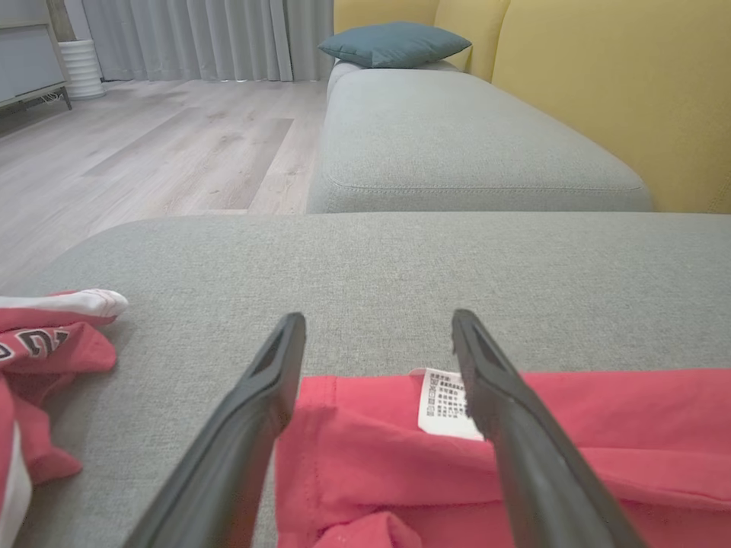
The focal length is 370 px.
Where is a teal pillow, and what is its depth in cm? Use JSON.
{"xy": [392, 43], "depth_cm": 143.3}
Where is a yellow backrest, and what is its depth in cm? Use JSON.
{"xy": [689, 92], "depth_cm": 56.3}
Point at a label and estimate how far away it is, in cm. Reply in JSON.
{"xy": [442, 403], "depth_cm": 15.7}
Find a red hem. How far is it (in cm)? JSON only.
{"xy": [650, 425], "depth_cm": 17.4}
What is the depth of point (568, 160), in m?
0.602
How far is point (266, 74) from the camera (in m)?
3.258
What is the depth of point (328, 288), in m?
0.273
